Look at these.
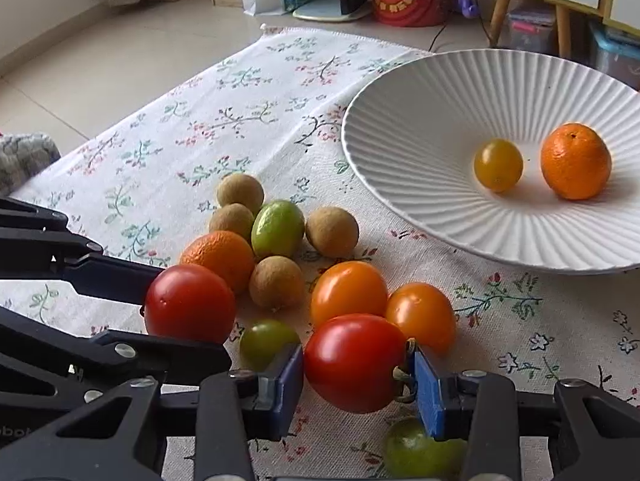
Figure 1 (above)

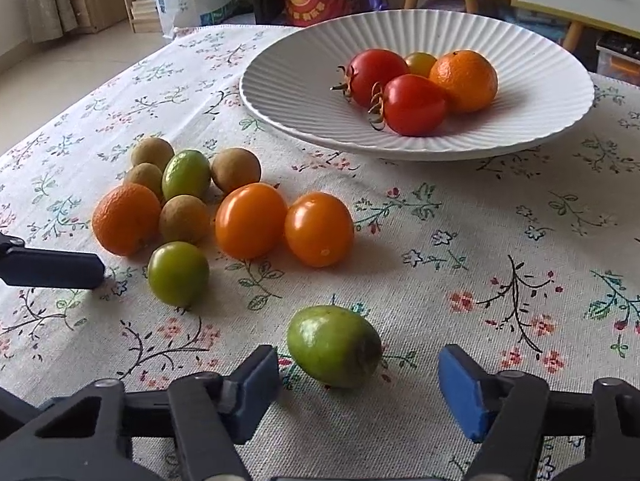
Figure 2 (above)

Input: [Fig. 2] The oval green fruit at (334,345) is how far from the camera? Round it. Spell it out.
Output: fourteen centimetres
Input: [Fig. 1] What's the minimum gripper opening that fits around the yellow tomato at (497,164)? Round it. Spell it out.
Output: three centimetres
